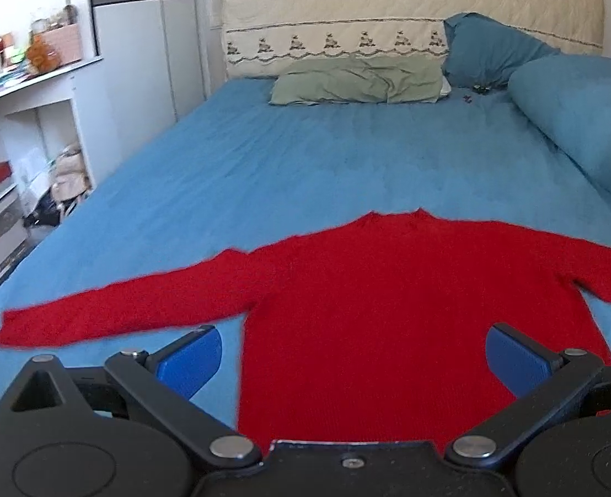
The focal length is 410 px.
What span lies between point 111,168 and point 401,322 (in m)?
1.10

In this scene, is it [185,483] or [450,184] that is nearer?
[185,483]

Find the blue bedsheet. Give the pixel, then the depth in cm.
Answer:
[303,172], 87.7 cm

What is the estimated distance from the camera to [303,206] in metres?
0.75

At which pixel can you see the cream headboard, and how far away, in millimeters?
[413, 1], 1469 millimeters

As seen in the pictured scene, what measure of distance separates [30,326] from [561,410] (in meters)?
0.64

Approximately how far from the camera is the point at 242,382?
0.43 meters

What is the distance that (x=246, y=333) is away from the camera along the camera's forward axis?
490mm

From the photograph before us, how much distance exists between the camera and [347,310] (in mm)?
505

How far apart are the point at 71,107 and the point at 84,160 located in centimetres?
17.9

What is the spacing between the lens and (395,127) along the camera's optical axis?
1.10m

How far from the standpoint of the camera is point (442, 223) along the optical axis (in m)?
0.65

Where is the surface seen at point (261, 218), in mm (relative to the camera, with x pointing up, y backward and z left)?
(52, -725, 78)

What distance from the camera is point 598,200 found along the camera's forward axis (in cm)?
66.7

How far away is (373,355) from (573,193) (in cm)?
58.9

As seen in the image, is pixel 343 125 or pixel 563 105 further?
pixel 343 125

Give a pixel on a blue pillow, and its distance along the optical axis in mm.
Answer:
(491, 48), 1388 mm

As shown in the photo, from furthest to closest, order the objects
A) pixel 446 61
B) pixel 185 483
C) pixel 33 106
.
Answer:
pixel 446 61
pixel 33 106
pixel 185 483

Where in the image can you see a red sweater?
(391, 294)

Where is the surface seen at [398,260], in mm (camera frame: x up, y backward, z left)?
(-17, -579, -133)

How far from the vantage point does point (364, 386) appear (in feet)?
1.34

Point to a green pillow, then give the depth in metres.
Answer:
(358, 81), 1.346 metres
